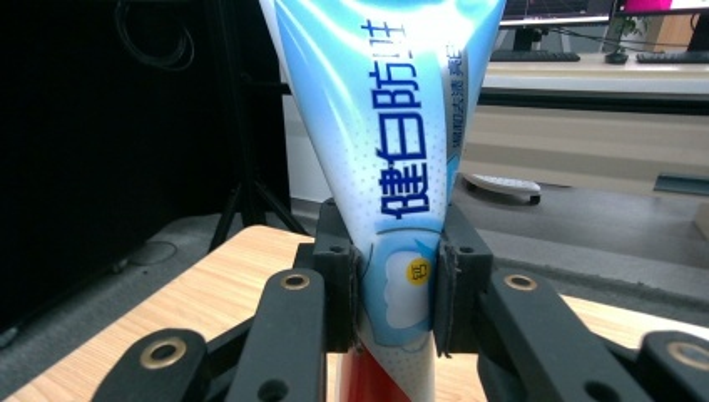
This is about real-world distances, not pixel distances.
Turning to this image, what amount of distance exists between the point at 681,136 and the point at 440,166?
149.6 centimetres

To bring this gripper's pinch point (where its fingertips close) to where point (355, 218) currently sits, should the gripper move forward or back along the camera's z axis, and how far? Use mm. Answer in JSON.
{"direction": "back", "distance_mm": 31}

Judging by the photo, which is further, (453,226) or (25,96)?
(25,96)

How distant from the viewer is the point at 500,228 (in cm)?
172.1

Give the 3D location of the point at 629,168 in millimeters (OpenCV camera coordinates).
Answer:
(959, -112, 1254)

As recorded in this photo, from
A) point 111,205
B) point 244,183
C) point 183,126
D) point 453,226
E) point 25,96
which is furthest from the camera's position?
point 244,183

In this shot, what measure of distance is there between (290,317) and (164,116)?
1536 mm

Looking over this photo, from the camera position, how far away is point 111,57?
1.163m

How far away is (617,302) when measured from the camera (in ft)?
4.148

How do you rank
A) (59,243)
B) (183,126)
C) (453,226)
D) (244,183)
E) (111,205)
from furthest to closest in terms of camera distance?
(244,183)
(183,126)
(111,205)
(59,243)
(453,226)

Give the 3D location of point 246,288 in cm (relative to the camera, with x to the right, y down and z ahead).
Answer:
(-14.0, 11.5, 47.5)

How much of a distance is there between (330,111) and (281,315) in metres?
0.042

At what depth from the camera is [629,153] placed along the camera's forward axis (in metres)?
1.234

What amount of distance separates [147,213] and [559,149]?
5.244 feet

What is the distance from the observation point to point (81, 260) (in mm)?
1261

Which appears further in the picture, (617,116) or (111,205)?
(111,205)

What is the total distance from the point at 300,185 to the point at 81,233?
3.128ft

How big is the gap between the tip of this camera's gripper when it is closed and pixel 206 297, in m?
0.419

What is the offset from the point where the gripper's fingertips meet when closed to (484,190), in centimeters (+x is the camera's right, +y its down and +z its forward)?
(74.6, -6.7, 199.2)

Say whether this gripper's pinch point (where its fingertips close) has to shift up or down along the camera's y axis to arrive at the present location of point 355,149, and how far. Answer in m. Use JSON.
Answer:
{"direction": "up", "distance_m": 0.017}

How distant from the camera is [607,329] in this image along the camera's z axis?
1.280 feet

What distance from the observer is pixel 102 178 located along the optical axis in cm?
124.7

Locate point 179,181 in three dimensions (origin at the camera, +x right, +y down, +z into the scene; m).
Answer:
(-0.733, -0.079, 1.526)

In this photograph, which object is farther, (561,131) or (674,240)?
(674,240)

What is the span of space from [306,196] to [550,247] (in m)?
1.183

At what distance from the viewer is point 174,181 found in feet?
4.939

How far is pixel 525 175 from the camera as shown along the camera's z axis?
56.12 inches
